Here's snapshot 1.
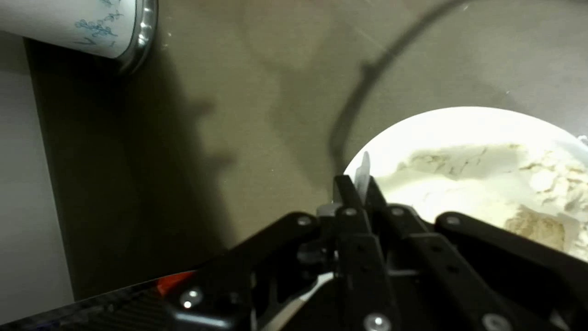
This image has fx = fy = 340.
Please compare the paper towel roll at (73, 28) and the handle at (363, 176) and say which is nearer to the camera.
The handle.
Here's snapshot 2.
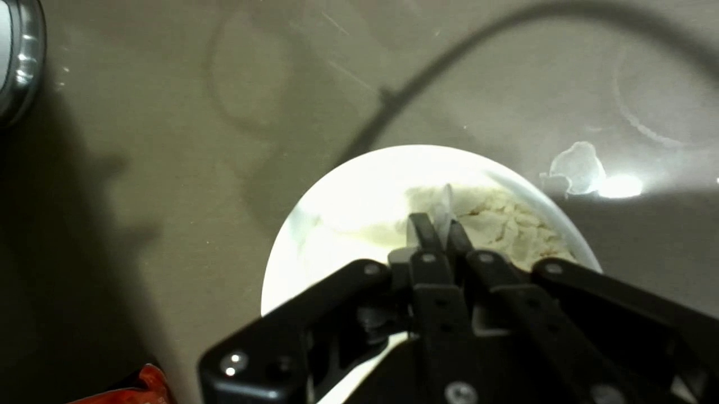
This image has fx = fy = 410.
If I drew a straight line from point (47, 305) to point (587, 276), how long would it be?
Approximately 50.4cm.
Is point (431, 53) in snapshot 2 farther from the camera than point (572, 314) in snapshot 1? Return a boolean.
True
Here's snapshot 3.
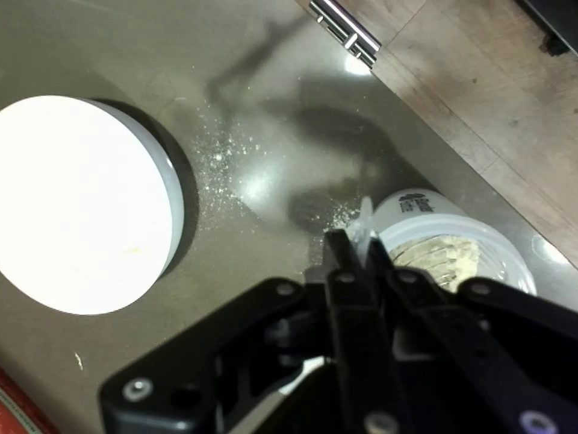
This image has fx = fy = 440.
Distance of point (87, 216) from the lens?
Approximately 34.1cm.
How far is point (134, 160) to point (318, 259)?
Approximately 16.6cm.
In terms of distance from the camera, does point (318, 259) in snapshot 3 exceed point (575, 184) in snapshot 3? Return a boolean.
False
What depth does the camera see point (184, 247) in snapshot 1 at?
Approximately 44.3cm.
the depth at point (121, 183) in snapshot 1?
Approximately 51.3cm.
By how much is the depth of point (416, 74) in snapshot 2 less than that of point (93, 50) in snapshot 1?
23.1cm.
